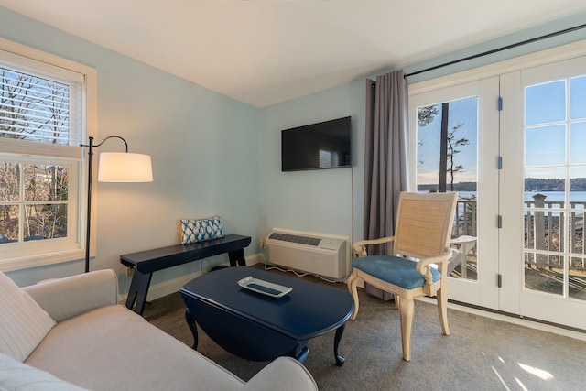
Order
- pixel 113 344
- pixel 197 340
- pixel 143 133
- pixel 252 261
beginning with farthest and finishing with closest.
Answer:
1. pixel 252 261
2. pixel 143 133
3. pixel 197 340
4. pixel 113 344

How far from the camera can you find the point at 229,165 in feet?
10.9

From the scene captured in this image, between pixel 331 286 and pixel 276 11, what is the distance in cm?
273

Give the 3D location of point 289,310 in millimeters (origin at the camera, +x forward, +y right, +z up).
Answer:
(1343, -18, -642)

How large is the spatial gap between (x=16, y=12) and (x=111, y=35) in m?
0.57

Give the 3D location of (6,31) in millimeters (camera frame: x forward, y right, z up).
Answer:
(1747, -2071, 1187)

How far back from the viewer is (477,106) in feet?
7.34

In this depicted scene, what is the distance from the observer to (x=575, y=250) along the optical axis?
1.88m

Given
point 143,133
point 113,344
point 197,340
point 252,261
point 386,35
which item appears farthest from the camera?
point 252,261

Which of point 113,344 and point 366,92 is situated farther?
point 366,92

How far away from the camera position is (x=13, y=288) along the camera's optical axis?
111 centimetres

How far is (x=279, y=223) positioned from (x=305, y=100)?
1801 mm

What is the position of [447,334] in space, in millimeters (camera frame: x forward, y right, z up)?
(1857, 1187, -1071)

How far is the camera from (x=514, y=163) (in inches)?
81.6

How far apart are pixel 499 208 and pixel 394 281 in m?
1.29

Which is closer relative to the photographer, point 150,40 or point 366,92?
point 150,40

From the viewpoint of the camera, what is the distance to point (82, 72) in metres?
2.08

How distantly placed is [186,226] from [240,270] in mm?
1041

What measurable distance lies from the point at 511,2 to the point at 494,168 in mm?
1242

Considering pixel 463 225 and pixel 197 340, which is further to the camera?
pixel 463 225

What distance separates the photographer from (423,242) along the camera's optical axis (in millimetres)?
2051

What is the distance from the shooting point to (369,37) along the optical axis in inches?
82.0

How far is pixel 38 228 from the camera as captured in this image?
197 cm
